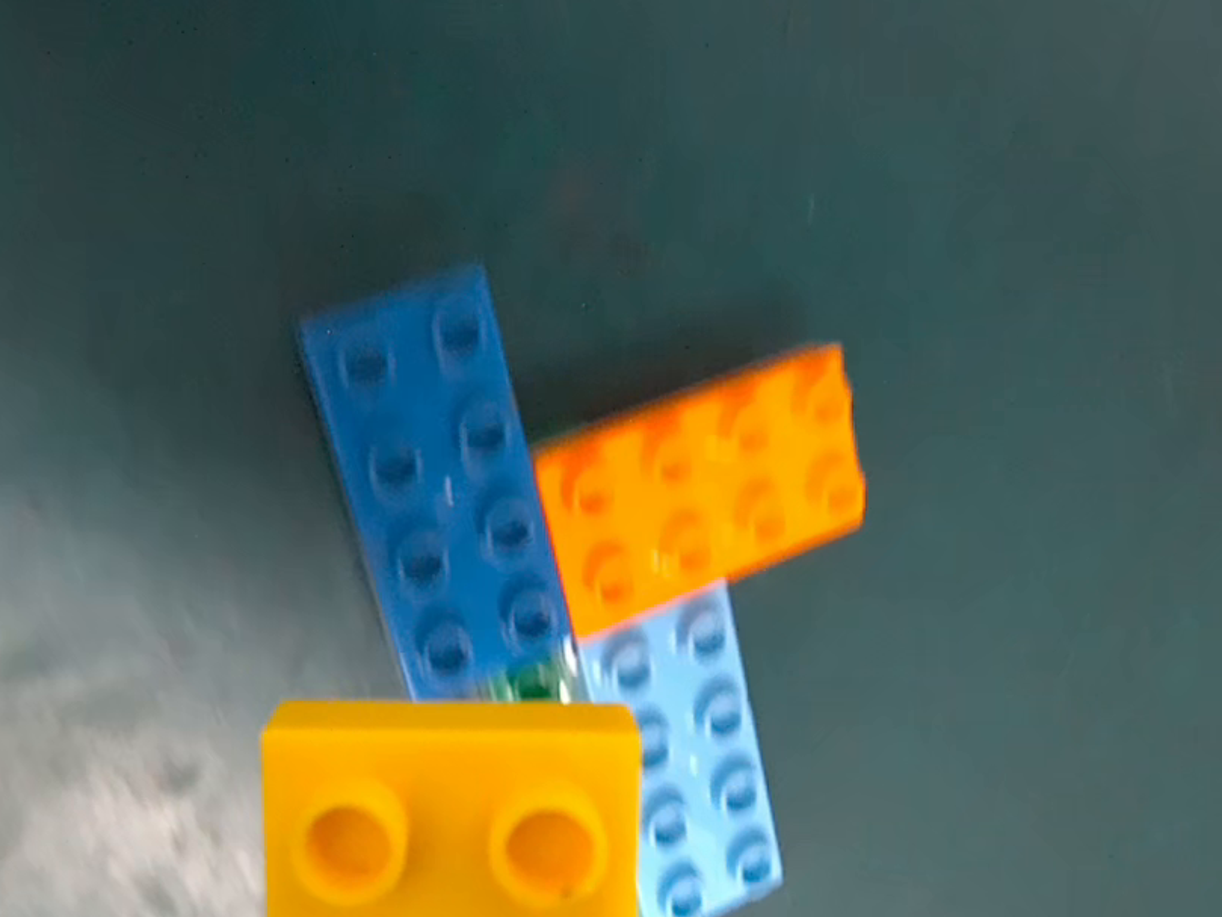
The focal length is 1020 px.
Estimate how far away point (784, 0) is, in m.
0.191
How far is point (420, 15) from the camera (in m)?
0.174
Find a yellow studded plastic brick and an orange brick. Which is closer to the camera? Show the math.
Yellow studded plastic brick: at (447, 821), depth ~ 8.5 cm
Orange brick: at (719, 481), depth ~ 18.5 cm
Comparison: 8.5 < 18.5
Closer: yellow studded plastic brick
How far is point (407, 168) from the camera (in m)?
0.178
